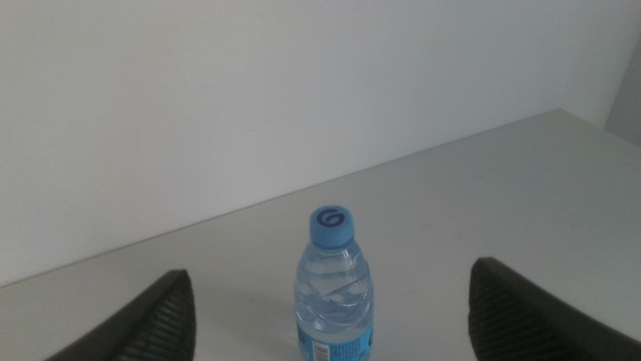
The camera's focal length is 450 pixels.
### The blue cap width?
31 mm.

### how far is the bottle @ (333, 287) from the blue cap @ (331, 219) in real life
50 mm.

